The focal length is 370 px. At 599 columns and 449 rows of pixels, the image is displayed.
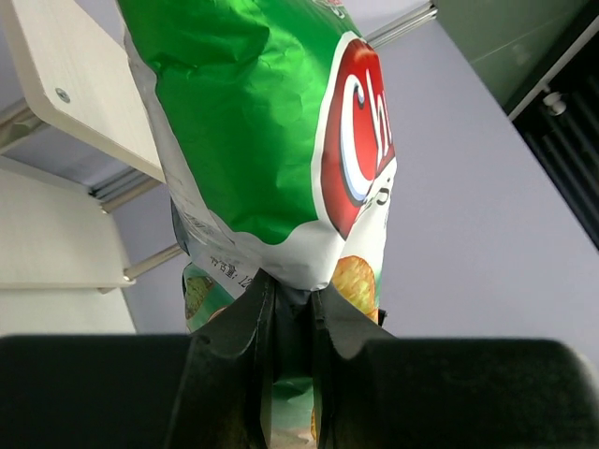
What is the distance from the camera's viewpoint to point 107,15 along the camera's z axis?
1.763 ft

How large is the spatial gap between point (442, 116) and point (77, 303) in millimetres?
852

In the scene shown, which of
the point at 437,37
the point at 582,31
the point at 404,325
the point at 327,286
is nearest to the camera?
the point at 327,286

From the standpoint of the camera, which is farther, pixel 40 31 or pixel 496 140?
pixel 496 140

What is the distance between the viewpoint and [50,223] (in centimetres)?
61.3

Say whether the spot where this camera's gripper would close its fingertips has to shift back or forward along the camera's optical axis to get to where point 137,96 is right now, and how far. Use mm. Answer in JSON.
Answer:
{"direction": "forward", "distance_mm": 287}

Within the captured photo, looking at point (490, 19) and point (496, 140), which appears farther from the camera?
point (490, 19)

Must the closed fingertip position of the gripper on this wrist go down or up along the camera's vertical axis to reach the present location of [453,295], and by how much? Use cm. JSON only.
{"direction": "down", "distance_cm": 12.1}

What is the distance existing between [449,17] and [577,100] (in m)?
1.347

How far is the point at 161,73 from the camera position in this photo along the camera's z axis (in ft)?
0.290

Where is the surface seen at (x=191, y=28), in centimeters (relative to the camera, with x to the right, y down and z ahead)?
(-2.5, -4.6, 8.4)

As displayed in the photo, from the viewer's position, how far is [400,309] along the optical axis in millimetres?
766

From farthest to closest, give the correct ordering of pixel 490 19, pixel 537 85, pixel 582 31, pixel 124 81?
1. pixel 537 85
2. pixel 582 31
3. pixel 490 19
4. pixel 124 81

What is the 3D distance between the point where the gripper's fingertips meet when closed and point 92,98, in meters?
0.288

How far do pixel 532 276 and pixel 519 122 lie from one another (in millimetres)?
2339

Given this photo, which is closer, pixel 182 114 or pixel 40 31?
pixel 182 114

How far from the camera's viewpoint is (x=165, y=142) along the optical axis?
9.9 cm

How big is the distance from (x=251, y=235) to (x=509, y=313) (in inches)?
31.47

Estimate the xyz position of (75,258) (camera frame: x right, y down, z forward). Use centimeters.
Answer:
(-39.3, 5.3, 63.0)

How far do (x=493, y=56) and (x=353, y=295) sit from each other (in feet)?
7.399

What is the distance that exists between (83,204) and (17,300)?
0.760 feet

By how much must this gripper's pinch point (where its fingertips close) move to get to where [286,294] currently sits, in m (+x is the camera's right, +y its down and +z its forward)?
(-0.002, 0.001, -0.037)

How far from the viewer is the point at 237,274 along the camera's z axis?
12.7 cm

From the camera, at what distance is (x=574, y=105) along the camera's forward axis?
2255 mm

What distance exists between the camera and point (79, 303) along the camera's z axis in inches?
26.65

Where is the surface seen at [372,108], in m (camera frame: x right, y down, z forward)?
(0.023, -0.040, 0.120)

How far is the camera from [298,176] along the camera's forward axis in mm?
98
